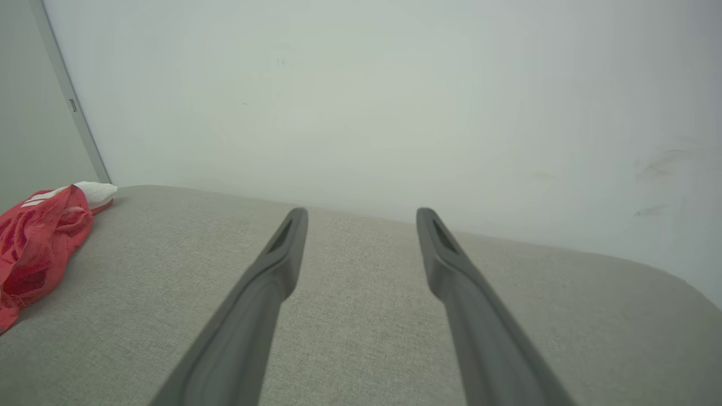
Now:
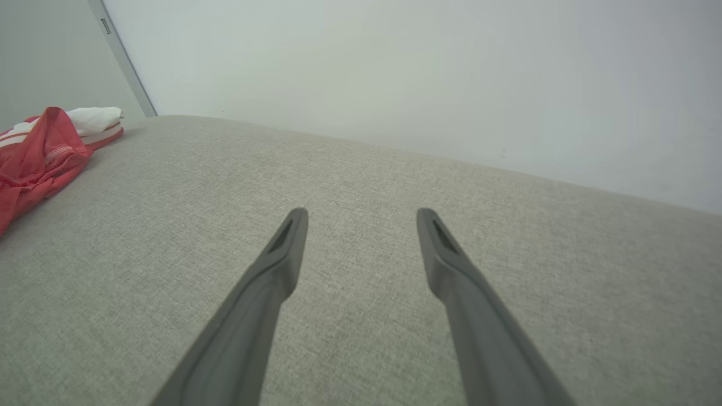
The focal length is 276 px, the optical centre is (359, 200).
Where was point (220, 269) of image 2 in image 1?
[228, 283]
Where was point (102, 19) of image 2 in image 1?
[71, 99]
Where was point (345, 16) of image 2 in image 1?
[289, 122]
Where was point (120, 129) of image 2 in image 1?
[111, 199]
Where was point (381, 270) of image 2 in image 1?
[317, 275]
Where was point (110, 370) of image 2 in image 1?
[179, 334]
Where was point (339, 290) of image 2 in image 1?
[297, 285]
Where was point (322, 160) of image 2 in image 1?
[279, 220]
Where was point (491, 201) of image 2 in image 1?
[376, 238]
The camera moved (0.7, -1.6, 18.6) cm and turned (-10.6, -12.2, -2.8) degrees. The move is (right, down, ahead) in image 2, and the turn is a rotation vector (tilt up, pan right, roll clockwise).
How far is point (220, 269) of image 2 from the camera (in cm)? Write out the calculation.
In image 1: (228, 283)
Lens distortion: small
Corrected for the turn = (228, 283) rotated by (10.6, 12.2, 2.8) degrees = (295, 221)
Parallax in x = 295 - 220 = 75 px
Pixels from centre = 295 - 359 = -64 px
Depth = (focal length * move right - pixels from centre * move ahead) / parallax = (276 * 0.7 - (-64) * 18.6) / 75 = (193.2 - (-1190.4)) / 75 = 1383.6 / 75 = 18.4 cm
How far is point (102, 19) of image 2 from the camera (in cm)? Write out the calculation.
In image 1: (71, 99)
Lens distortion: too large to triangulate
Depth by eye ~ 67.0 cm
